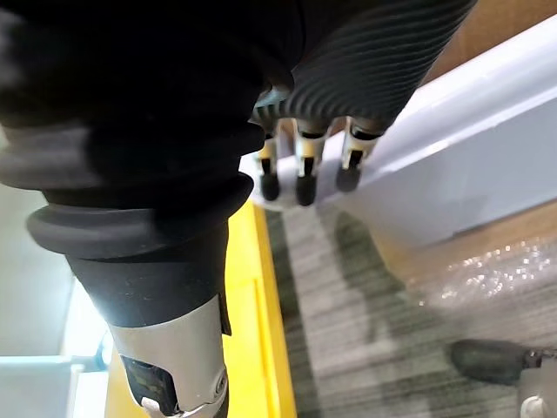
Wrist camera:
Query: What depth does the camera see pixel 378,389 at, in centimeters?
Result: about 49.7 centimeters
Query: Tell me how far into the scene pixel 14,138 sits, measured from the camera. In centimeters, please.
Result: about 4.6 centimeters
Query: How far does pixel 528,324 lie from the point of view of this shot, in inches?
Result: about 16.4 inches
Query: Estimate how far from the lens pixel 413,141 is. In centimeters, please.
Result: about 16.6 centimeters
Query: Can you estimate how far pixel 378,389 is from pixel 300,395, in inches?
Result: about 6.5 inches
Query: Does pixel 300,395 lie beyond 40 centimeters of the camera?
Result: yes
